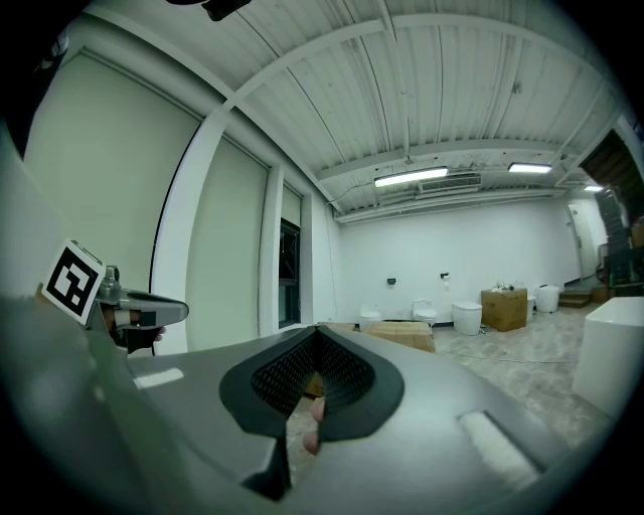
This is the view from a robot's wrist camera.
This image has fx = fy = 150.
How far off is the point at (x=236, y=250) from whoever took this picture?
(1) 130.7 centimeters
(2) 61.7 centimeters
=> 1
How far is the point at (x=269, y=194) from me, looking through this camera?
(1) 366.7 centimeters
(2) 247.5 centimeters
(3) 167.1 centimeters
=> 3
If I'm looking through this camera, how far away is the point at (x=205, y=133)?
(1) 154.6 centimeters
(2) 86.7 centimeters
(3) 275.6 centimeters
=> 2
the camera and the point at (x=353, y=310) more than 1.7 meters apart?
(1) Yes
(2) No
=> 1
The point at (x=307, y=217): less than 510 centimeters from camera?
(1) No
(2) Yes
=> 2
